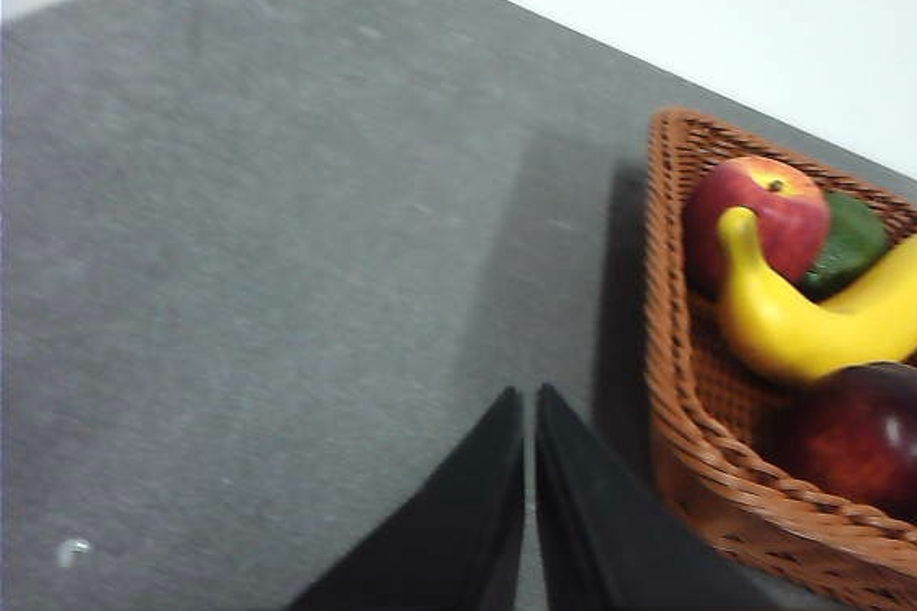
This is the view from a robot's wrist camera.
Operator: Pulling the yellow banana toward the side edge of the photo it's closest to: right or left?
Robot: Right.
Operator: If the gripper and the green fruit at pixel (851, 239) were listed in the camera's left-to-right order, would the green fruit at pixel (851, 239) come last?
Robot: Yes.
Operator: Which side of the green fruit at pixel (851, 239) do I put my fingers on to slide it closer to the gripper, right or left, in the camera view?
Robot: Right.
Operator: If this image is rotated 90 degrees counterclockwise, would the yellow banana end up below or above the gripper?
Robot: Above.
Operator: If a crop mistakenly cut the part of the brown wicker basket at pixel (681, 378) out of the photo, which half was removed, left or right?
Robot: Right.
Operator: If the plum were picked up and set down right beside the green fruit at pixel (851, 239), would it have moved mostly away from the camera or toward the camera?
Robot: Away from the camera.
